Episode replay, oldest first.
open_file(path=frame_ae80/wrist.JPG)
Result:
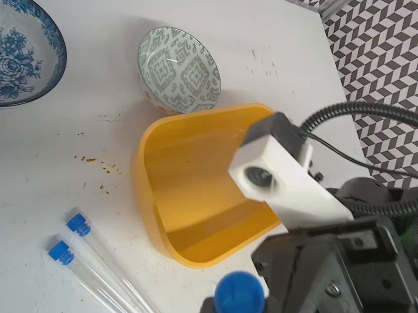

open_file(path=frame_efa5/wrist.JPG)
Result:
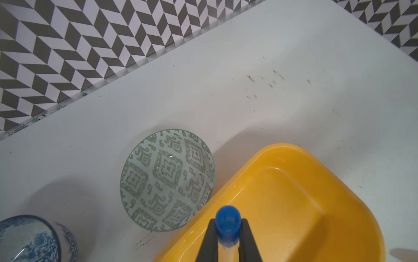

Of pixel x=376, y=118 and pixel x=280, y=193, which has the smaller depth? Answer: Pixel x=280, y=193.
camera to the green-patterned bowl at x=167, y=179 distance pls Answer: Approx. 8.6 in.
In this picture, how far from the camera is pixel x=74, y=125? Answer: Approx. 10.7 in.
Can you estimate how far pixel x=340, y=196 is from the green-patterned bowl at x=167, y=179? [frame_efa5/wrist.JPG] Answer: Approx. 9.2 in.
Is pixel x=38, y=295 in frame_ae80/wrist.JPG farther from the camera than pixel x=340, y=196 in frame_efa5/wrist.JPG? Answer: Yes.
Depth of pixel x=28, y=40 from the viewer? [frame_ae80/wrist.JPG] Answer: Approx. 12.0 in.
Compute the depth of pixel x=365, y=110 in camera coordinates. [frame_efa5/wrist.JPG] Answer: Approx. 10.4 in.
